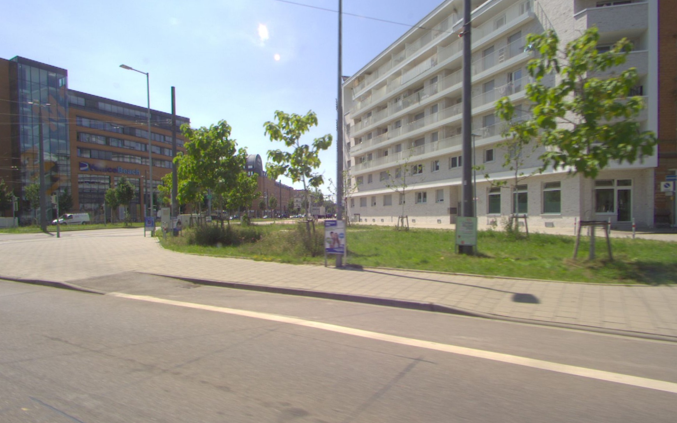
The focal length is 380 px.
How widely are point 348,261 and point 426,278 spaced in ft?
9.37

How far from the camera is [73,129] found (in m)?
79.7

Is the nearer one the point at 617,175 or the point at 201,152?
the point at 201,152

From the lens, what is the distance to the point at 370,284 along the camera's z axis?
27.2ft

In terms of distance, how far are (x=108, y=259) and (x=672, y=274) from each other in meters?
15.9

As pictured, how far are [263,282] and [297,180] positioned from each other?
22.8ft

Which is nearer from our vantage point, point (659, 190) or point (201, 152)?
point (201, 152)

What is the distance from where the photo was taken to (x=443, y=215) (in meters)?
39.5

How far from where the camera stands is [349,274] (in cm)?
948

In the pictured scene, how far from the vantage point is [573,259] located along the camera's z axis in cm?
997

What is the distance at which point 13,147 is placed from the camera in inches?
2793

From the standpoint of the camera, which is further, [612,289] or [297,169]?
[297,169]

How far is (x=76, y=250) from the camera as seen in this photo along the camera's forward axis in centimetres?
1623

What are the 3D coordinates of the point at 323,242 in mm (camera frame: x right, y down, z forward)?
(-519, 999, 12856)

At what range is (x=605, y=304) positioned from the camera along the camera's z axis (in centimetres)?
631

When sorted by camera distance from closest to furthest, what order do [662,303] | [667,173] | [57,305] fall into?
1. [662,303]
2. [57,305]
3. [667,173]

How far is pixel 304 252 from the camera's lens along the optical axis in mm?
12124

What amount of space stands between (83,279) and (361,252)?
8480 millimetres

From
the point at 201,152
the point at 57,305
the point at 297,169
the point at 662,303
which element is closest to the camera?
the point at 662,303

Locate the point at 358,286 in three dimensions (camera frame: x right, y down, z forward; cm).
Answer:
(42, 152, 796)

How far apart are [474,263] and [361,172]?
4452cm

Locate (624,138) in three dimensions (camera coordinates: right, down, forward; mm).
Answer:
(6426, -1565, 8668)

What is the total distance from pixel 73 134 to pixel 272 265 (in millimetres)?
88717
